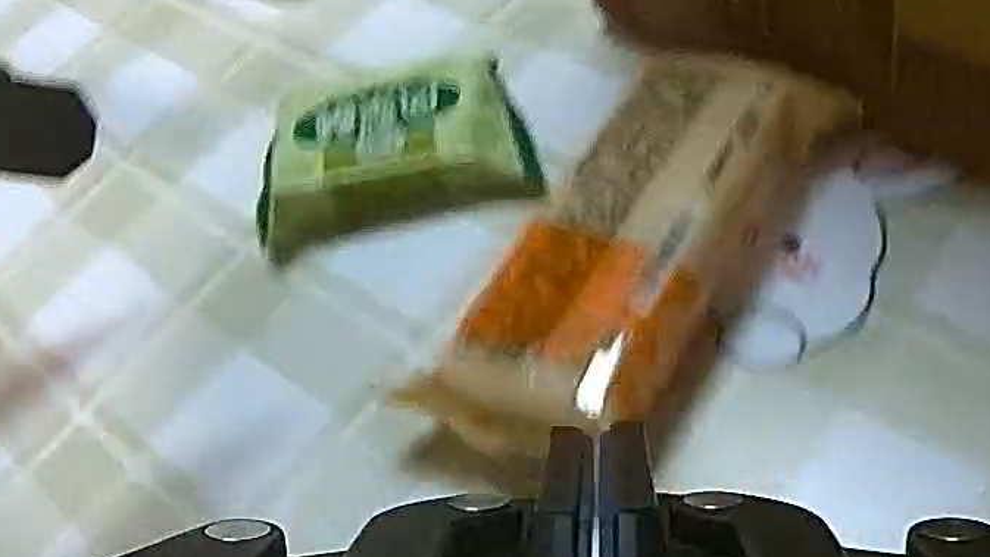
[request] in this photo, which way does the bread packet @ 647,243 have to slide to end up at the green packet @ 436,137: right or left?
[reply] Left
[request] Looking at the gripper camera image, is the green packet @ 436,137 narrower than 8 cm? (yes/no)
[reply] Yes
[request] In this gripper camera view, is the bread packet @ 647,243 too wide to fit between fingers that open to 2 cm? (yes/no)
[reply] Yes
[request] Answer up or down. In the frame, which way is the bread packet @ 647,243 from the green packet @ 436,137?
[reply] Down
